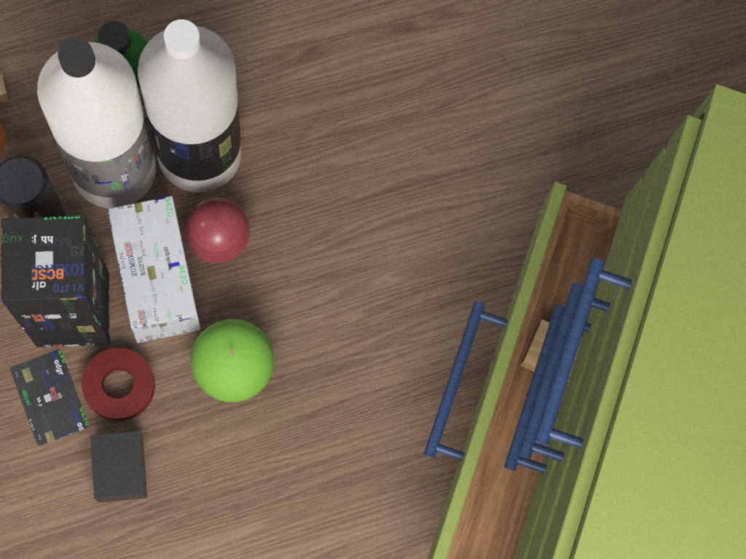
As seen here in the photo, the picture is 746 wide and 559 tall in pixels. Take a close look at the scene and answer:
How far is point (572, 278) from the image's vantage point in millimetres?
1503

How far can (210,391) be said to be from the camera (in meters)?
1.51

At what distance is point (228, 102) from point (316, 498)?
0.41 m

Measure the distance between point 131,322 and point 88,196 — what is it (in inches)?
6.27

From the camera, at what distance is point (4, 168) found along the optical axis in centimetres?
146.1

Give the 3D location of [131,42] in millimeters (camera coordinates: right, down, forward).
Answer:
(-232, -228, 1482)

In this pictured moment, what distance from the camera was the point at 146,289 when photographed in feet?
4.93

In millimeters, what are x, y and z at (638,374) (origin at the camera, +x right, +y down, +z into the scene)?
(198, 71, 1149)

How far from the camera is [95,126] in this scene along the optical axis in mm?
1365

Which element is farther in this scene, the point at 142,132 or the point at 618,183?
the point at 618,183

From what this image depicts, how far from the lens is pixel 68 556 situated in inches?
59.39

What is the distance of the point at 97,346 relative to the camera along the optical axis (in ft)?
5.12

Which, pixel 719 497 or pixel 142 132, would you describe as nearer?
pixel 719 497

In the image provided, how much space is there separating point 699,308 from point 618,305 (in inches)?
3.57

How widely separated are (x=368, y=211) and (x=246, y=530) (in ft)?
1.16

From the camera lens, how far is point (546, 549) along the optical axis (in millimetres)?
1176
